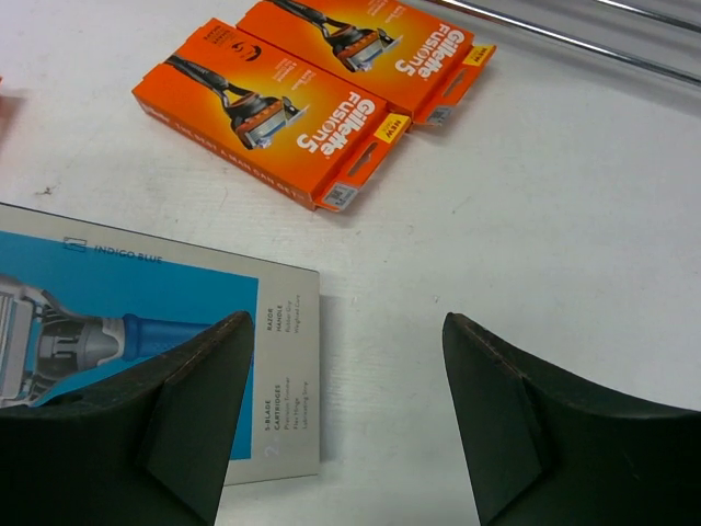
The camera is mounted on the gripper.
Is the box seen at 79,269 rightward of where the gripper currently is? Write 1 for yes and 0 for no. 0
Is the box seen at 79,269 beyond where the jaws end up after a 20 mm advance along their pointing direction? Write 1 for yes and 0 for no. 1
